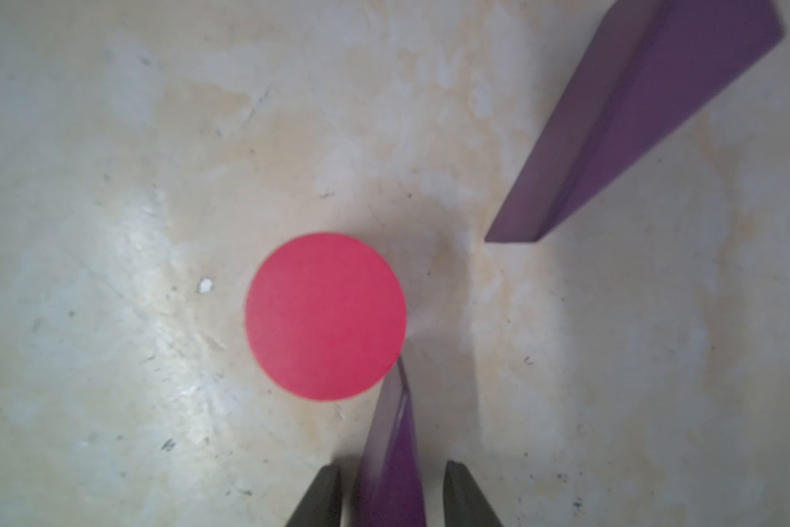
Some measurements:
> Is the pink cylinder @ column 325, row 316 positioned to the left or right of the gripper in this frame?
left
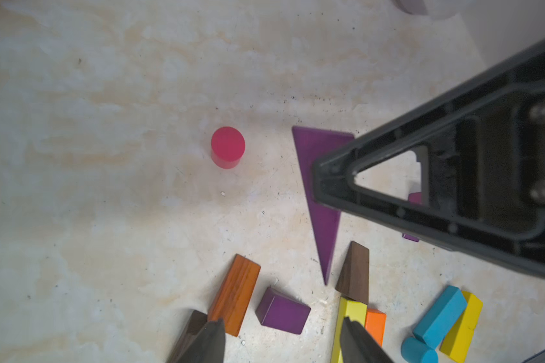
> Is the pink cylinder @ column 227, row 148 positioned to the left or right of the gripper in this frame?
left
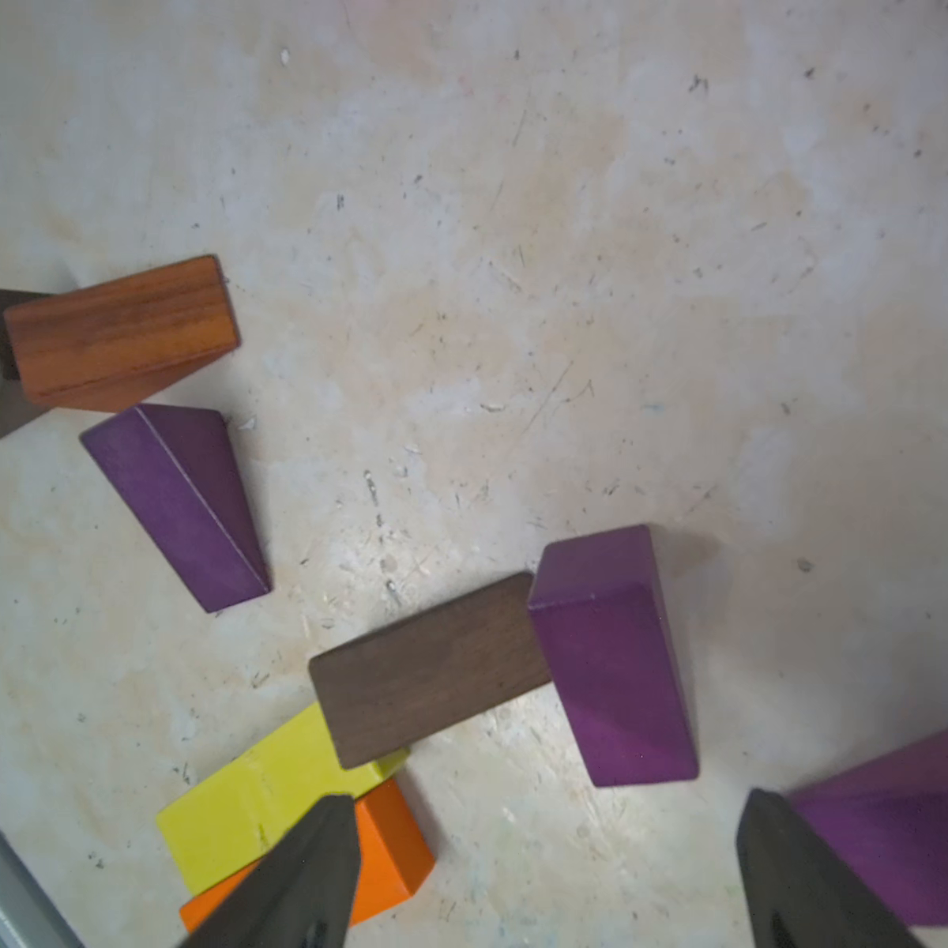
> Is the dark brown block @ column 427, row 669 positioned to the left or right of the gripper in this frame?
left
